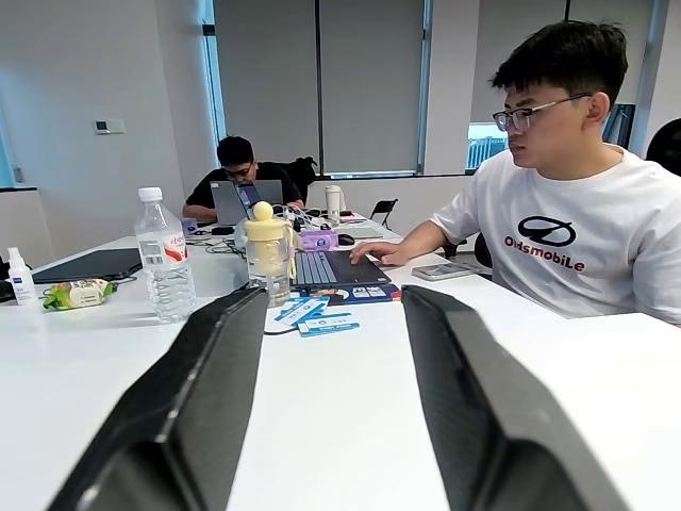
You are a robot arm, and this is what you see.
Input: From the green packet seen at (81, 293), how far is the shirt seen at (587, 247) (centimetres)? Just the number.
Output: 101.5
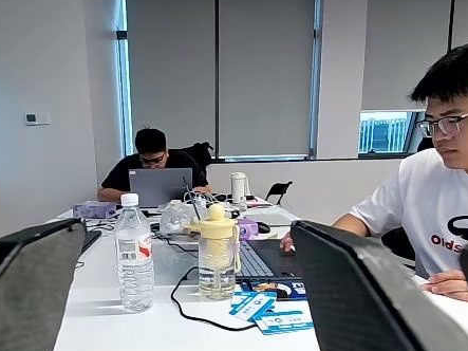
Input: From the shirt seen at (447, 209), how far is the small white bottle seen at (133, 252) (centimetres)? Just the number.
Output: 78.4
